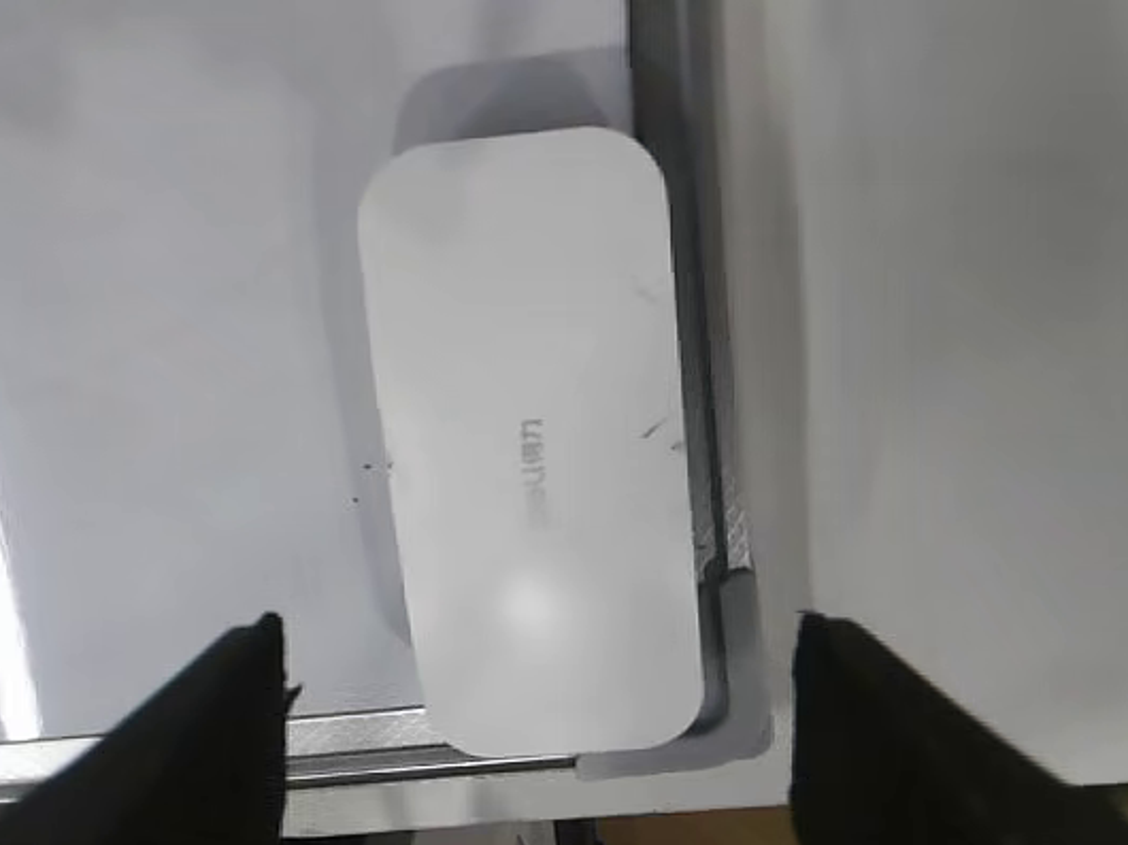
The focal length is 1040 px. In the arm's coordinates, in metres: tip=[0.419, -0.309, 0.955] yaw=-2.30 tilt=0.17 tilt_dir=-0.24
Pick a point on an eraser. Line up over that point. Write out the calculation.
Eraser: at (528, 435)
Going straight down, the gripper lands at: (562, 471)
Offset right in the picture: about -0.007 m
Offset up in the picture: about 0.007 m
Picture right, in the arm's axes = (cos(yaw), sin(yaw)) = (cos(-2.30), sin(-2.30)) = (-0.666, -0.746)
Picture up, in the arm's axes = (-sin(yaw), cos(yaw)) = (0.746, -0.666)
Move = offset right * picture right + offset up * picture up = -0.007 * (-0.666, -0.746) + 0.007 * (0.746, -0.666) = (0.010, 0.001) m
New position = tip + move = (0.419, -0.309) + (0.010, 0.001) = (0.429, -0.308) m
Distance to move = sqrt(0.010^2 + 0.001^2) = 0.010 m
Lined up before the move (within 0.02 m)? 0.010 < 0.02, so yes
